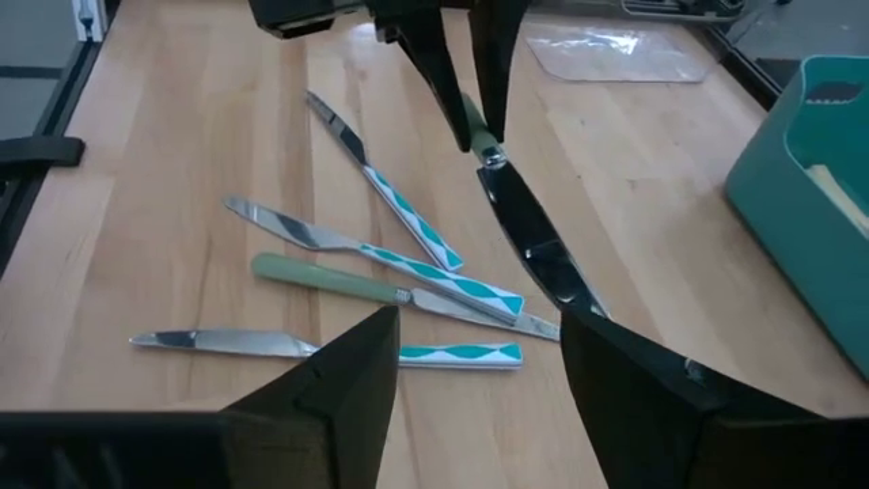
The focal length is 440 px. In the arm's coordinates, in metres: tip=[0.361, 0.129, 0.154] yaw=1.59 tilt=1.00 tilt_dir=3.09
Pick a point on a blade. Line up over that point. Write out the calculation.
Blade: at (264, 344)
Where the gripper would land: (425, 455)
Gap right in the picture: about -0.096 m
Gap up in the picture: about 0.056 m
Picture right, in the arm's axes = (cos(yaw), sin(yaw)) = (cos(1.59), sin(1.59)) = (-0.019, 1.000)
Picture up, in the arm's axes = (-sin(yaw), cos(yaw)) = (-1.000, -0.019)
Move = gap right * picture right + gap up * picture up = -0.096 * (-0.019, 1.000) + 0.056 * (-1.000, -0.019) = (-0.054, -0.097) m
New position = tip + move = (0.361, 0.129) + (-0.054, -0.097) = (0.307, 0.032) m
Distance to move = sqrt((-0.054)^2 + (-0.097)^2) = 0.111 m
Already lined up (within 0.02 m)? 0.111 >= 0.02, so no
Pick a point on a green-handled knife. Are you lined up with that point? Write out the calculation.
Green-handled knife: at (276, 266)
Where the gripper would land: (425, 455)
Gap right in the picture: about -0.098 m
Gap up in the picture: about 0.106 m
Picture right, in the arm's axes = (cos(yaw), sin(yaw)) = (cos(1.59), sin(1.59)) = (-0.019, 1.000)
Picture up, in the arm's axes = (-sin(yaw), cos(yaw)) = (-1.000, -0.019)
Move = gap right * picture right + gap up * picture up = -0.098 * (-0.019, 1.000) + 0.106 * (-1.000, -0.019) = (-0.104, -0.100) m
New position = tip + move = (0.361, 0.129) + (-0.104, -0.100) = (0.257, 0.029) m
Distance to move = sqrt((-0.104)^2 + (-0.100)^2) = 0.144 m
Lined up (within 0.02 m)? 0.144 >= 0.02, so no
